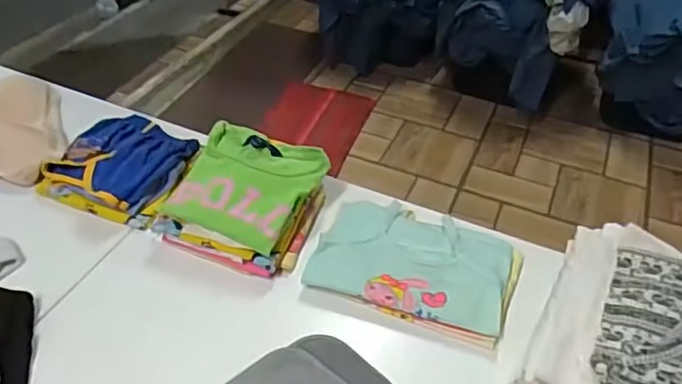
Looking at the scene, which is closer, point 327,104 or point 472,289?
point 472,289

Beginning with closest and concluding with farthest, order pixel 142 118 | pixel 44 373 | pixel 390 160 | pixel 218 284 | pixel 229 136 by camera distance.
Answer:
pixel 44 373, pixel 218 284, pixel 229 136, pixel 142 118, pixel 390 160

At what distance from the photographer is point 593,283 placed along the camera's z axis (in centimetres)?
62.7

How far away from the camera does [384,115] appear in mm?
2314

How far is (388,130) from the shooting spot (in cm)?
224.0

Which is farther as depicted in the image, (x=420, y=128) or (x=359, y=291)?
(x=420, y=128)

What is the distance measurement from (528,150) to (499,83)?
29.3cm

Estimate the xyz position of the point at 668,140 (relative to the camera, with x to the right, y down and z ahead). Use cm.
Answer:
(128.3, -19.9, 228.3)

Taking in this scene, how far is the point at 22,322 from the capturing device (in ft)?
2.221

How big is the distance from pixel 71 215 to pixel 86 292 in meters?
0.139

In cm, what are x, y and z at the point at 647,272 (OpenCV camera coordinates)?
(32.3, 8.5, 61.5)

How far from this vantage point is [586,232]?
0.696 metres

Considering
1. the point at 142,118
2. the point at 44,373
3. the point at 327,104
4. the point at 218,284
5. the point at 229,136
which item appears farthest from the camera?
the point at 327,104

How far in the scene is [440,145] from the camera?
2.179m

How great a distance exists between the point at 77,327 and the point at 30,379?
2.93 inches

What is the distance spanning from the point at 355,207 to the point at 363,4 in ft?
5.219

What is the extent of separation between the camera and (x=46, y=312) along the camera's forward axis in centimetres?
69.7

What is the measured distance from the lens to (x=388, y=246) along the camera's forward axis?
0.754 metres

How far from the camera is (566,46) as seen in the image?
2057 millimetres

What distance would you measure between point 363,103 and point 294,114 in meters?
0.301

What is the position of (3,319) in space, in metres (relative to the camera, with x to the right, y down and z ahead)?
(-0.389, 0.146, 0.672)

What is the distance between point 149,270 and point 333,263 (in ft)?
0.772

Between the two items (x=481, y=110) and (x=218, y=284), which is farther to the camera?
(x=481, y=110)
